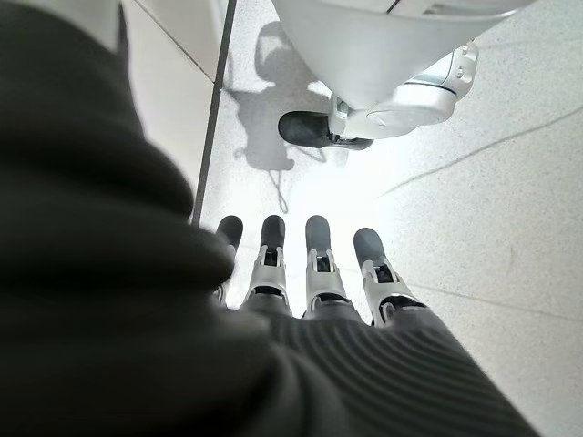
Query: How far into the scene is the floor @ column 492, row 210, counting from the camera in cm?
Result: 48.6
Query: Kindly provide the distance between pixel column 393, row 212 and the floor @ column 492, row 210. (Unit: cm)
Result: 17.0
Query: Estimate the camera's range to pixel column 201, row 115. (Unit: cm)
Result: 46.3
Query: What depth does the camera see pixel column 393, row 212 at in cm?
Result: 50.9
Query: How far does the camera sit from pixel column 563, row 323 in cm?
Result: 48.8
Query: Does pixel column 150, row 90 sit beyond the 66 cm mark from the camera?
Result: No
